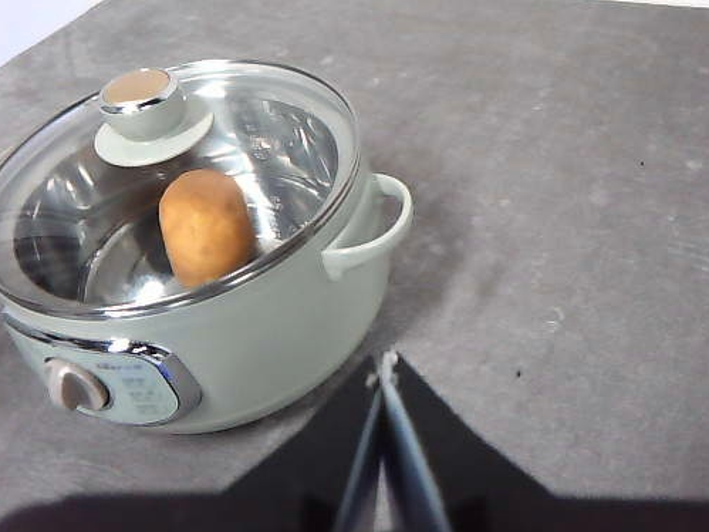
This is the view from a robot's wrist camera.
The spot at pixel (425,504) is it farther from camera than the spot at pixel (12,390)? No
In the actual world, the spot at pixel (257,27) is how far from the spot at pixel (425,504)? 0.832 m
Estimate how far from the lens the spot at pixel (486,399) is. 0.411 m
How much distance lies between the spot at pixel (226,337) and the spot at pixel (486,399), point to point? 0.172 m
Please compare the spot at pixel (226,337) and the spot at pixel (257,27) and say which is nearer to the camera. The spot at pixel (226,337)
